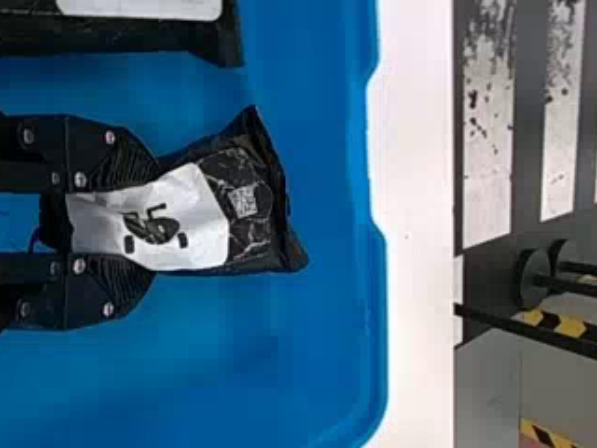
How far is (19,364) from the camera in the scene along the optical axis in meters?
0.18

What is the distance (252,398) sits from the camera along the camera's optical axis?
0.24 m

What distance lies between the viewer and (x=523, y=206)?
6.755 feet

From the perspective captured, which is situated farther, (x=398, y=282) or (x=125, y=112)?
(x=398, y=282)

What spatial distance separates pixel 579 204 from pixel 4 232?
2.96 meters

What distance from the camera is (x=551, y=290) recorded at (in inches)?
91.99

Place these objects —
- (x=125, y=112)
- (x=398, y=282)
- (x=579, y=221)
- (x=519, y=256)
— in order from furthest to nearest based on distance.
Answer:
1. (x=579, y=221)
2. (x=519, y=256)
3. (x=398, y=282)
4. (x=125, y=112)

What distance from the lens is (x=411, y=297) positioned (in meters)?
0.36

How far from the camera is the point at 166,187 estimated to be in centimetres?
17.8

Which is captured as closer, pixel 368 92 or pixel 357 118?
pixel 357 118

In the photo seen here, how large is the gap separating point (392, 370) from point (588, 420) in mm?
2279

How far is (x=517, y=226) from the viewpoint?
204.9 cm

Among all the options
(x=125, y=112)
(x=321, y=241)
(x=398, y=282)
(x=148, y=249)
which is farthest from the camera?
(x=398, y=282)

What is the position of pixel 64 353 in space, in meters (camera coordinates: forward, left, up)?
(0.193, 0.115, -0.064)

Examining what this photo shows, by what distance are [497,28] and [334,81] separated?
1.91 metres

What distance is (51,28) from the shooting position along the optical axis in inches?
5.78

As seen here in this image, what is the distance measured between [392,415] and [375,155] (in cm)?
23.0

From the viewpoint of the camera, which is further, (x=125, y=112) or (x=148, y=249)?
(x=125, y=112)

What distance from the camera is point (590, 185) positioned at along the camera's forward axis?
2554mm

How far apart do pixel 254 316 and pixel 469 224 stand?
1.71 metres

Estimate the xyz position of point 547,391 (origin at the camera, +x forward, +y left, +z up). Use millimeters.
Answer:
(2137, -1300, -875)

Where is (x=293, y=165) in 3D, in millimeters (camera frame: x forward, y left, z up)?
(232, 3, 34)

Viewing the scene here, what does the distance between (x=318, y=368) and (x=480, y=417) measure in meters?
2.17
